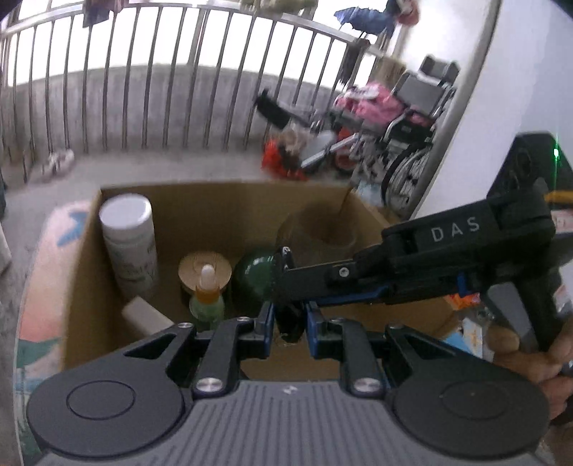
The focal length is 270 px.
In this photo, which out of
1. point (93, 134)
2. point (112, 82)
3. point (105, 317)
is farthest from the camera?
point (93, 134)

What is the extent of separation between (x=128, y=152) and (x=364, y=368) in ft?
6.45

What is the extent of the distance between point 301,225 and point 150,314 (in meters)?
0.22

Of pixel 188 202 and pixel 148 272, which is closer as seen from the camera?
pixel 148 272

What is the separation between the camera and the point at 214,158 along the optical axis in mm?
1695

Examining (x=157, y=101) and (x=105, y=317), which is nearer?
(x=105, y=317)

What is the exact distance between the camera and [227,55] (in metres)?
1.40

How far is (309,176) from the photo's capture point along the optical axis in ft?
5.70

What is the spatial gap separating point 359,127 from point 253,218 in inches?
48.11

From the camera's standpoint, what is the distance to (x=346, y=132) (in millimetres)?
1655

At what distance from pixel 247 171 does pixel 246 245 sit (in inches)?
54.87

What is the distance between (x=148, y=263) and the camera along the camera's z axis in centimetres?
23.8

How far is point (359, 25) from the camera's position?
120.7 cm

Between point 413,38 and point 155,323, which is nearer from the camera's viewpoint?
point 155,323

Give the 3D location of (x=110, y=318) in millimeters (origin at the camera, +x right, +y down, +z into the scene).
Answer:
(-183, 74, 218)

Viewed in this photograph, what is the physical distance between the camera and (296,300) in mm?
135

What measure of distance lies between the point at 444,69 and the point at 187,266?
193.1 cm

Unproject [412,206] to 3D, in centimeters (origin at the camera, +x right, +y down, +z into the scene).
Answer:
(70.4, -22.5, 142.8)

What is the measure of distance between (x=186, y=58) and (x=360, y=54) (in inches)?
49.90

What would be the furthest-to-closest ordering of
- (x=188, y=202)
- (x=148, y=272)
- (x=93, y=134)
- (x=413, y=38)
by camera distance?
(x=413, y=38) > (x=93, y=134) > (x=188, y=202) > (x=148, y=272)

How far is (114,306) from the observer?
23.9cm

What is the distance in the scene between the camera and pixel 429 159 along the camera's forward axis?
50.21 inches

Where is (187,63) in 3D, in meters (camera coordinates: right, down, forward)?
(-0.672, -1.176, 1.345)
